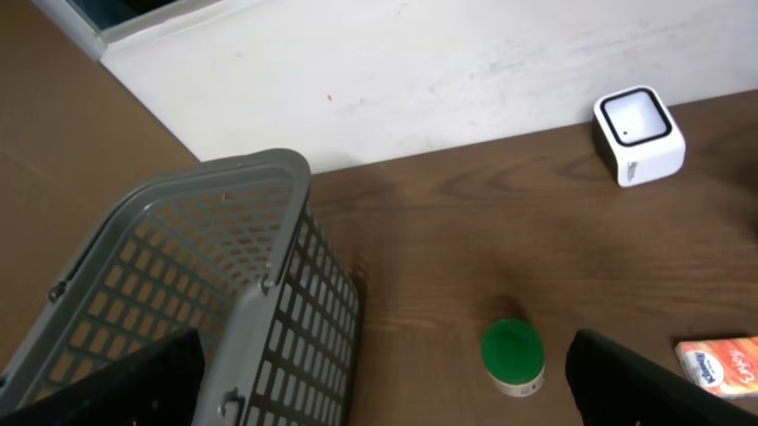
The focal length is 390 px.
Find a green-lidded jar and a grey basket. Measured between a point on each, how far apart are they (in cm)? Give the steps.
Green-lidded jar: pixel (512, 342), depth ≈ 41.7 cm
Grey basket: pixel (206, 258), depth ≈ 57.9 cm
Difference across the image ≈ 41.3 cm
Depth difference = 57.9 - 41.7 = 16.2 cm
Straight-line distance = √(difference across the image² + depth difference²) = √(41.3² + 16.2²) = 44.4 cm
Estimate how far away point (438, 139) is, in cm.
72.0
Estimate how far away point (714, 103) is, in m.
0.592
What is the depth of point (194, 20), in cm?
58.7
